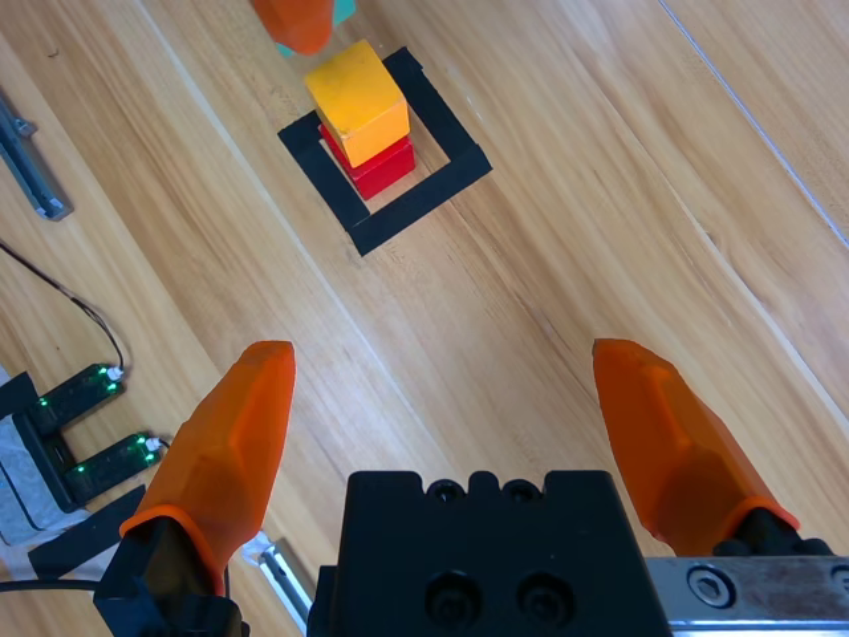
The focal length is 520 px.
(1) Is the width of the yellow cube at (361, 102) under 2 cm? Write 1 for yes and 0 for no.
Solution: 0
(2) As the camera sees it, how much left or right, up or down, and forward or back does the yellow cube at (361, 102) need to travel to get to the red cube at (390, 165)? No need to be exact.
Solution: Right: 1 cm, down: 2 cm, forward: 5 cm.
